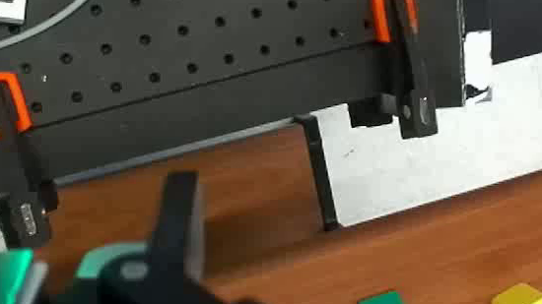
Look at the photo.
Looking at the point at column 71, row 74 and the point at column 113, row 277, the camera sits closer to the point at column 113, row 277.
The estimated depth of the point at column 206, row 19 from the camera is 45 centimeters.
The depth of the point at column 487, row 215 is 51 centimeters.
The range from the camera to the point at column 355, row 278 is 50 centimeters.
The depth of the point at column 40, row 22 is 43 centimeters.
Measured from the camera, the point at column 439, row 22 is 49 centimeters away.
